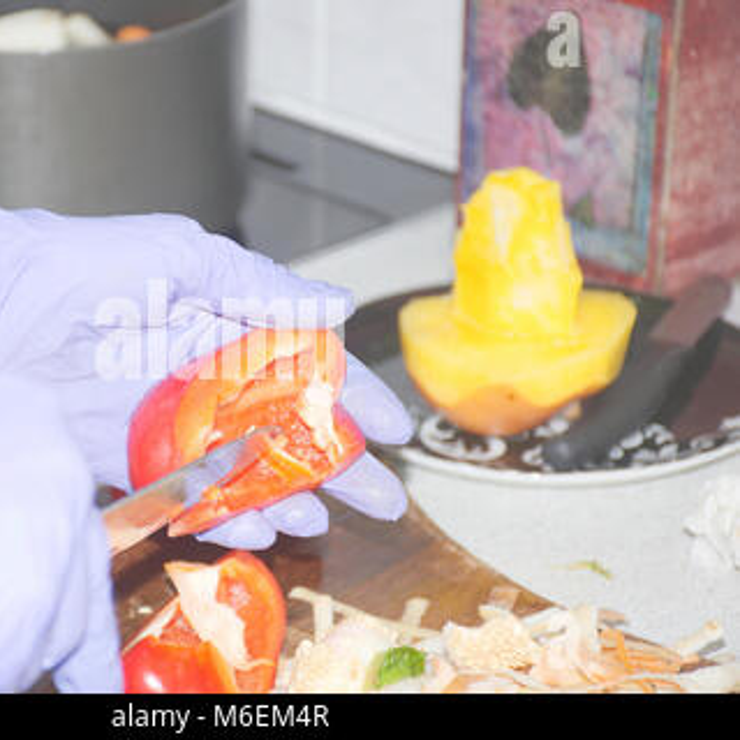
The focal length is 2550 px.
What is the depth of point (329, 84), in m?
1.426
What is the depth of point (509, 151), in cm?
123.1
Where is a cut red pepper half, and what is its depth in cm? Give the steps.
Location: (241, 408)
Endpoints: (130, 472), (343, 380)
Size in pixels = √((343 - 130)² + (472 - 380)²) = 232 px
Actual size ≈ 9.2 cm
Distance = focal length · actual size / size in pixels = 2550 · 9.2 / 232 = 101.1 cm
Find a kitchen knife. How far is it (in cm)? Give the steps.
Location: (641, 378)
Endpoints: (563, 468), (727, 280)
Size in pixels = √((727 - 563)² + (468 - 280)²) = 249 px
Actual size ≈ 10.8 cm
Distance = focal length · actual size / size in pixels = 2550 · 10.8 / 249 = 110.6 cm
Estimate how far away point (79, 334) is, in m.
1.021
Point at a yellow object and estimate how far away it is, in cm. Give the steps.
Location: (514, 315)
Endpoints: (496, 433), (537, 174)
Size in pixels = √((537 - 496)² + (433 - 174)²) = 262 px
Actual size ≈ 11.3 cm
Distance = focal length · actual size / size in pixels = 2550 · 11.3 / 262 = 110.0 cm
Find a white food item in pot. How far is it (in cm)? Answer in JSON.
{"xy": [5, 33], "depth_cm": 119.8}
